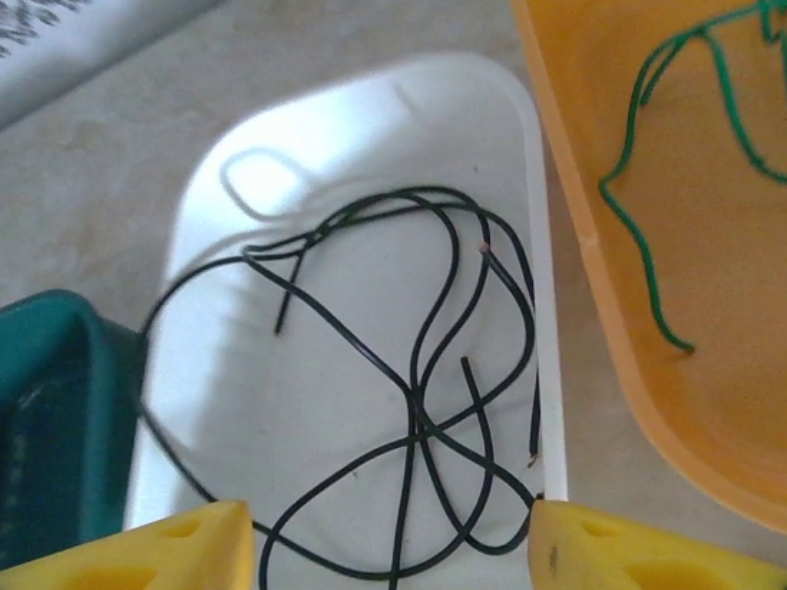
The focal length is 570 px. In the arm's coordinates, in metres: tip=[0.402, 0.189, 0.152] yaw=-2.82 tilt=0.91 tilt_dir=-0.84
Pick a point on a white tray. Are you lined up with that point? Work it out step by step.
White tray: pixel (360, 88)
Going straight down, the gripper lands at: (555, 528)
Error right in the picture ≈ -0.048 m
Error up in the picture ≈ 0.172 m
Picture right, in the arm's axes = (cos(yaw), sin(yaw)) = (cos(-2.82), sin(-2.82)) = (-0.949, -0.316)
Picture up, in the arm's axes = (-sin(yaw), cos(yaw)) = (0.316, -0.949)
Move = error right × picture right + error up × picture up = -0.048 × (-0.949, -0.316) + 0.172 × (0.316, -0.949) = (0.100, -0.148) m
New position = tip + move = (0.402, 0.189) + (0.100, -0.148) = (0.502, 0.041) m
Length of the move = √(0.100² + (-0.148)²) = 0.179 m
Lined up (within 0.02 m)? 0.179 ≥ 0.02, so no
